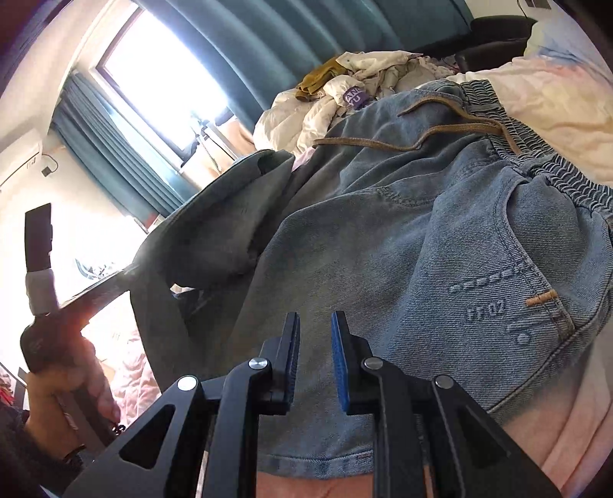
Q1. What distance is there between the point at [334, 89] and the point at [248, 225]? (in centimetres)
A1. About 79.3 cm

Q2. Say the depth of the point at [389, 177]. (in centimetres)
A2. About 25.2 cm

Q3. How far off is the lifted leg near [230, 214] from whoever took this picture? (in centimetres)
Don't guess: give 'unknown' if it isn't shown.
A3. About 26.8 cm

